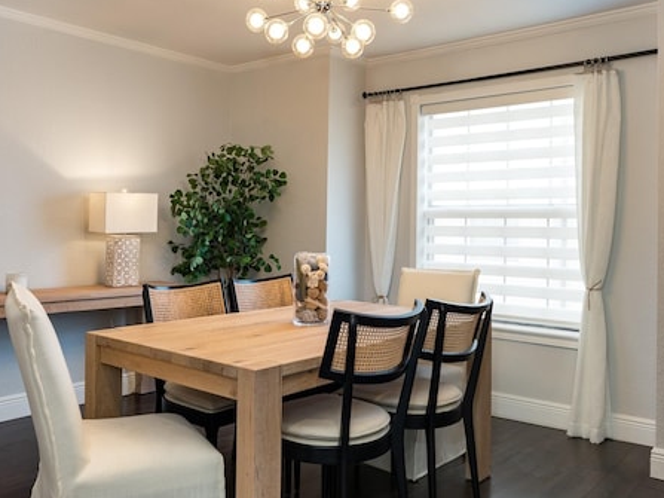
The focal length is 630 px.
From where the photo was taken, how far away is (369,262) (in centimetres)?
500

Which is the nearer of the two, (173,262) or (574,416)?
(574,416)

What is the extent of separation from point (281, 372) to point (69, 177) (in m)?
2.77

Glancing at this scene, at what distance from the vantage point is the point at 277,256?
498cm

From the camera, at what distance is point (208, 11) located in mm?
3750

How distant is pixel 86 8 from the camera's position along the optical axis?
3.67 m

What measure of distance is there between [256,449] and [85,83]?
3.20 meters

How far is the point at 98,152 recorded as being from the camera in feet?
14.0

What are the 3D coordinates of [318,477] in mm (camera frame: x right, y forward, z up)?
(-69, 3086, -1114)

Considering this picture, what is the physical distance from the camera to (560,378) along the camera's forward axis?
410 centimetres

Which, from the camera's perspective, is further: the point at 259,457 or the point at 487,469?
the point at 487,469

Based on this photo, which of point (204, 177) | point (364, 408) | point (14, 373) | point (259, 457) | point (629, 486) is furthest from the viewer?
point (204, 177)

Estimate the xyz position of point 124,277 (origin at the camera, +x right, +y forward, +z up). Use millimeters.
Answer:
(-1393, 4103, -189)

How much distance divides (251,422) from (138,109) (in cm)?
327

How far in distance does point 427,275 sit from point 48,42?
9.30ft

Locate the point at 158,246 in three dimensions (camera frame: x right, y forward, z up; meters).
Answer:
(-1.33, 4.70, 0.02)

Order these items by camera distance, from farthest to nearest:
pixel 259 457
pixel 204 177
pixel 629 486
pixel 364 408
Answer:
pixel 204 177 > pixel 629 486 > pixel 364 408 > pixel 259 457

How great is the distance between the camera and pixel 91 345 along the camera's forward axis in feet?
7.97

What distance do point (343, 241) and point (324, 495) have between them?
2.37m

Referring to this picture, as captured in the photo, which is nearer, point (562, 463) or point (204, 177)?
point (562, 463)

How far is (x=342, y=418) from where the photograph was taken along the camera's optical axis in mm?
2193

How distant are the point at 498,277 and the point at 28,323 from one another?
129 inches

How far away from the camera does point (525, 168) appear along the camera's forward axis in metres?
4.25
